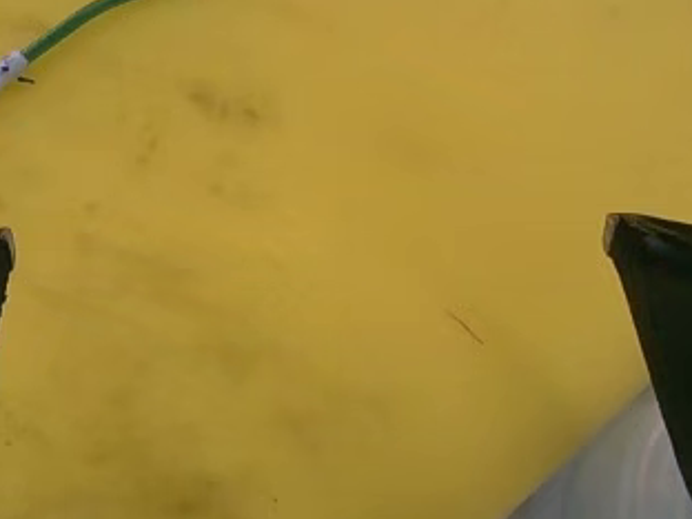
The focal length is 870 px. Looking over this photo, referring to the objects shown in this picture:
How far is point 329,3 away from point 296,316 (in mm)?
76

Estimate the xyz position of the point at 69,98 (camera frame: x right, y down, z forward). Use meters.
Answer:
(-0.061, -0.035, 0.184)

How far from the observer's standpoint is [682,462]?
3.77 inches

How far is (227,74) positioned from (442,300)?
0.228ft

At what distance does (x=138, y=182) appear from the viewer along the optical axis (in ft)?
0.601

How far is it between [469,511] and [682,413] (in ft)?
0.320

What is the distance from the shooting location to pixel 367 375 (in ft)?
0.608

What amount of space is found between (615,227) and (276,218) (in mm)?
94

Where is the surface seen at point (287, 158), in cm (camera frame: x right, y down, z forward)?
(-1.3, -2.3, 19.2)

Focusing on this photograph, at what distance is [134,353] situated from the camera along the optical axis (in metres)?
0.175

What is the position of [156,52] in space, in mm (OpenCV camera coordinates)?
(-43, -47, 191)

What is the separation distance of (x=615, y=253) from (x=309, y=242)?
91mm

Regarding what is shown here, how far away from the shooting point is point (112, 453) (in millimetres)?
169

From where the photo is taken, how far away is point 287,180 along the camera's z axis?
0.627ft

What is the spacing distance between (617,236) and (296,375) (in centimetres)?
9.0

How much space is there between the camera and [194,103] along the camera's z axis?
0.190 m

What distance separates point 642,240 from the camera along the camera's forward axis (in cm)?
10.1

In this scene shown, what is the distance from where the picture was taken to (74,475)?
0.546 feet
